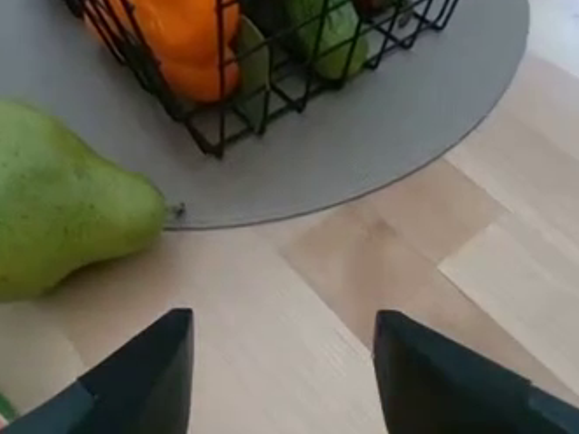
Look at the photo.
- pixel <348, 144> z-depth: 283 mm
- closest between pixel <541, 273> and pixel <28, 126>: pixel <28, 126>
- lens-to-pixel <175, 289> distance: 236 mm
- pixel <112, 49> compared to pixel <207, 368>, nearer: pixel <207, 368>
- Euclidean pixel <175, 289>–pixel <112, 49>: 155 mm
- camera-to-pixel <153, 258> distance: 245 mm
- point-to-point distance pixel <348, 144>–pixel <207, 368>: 131 mm
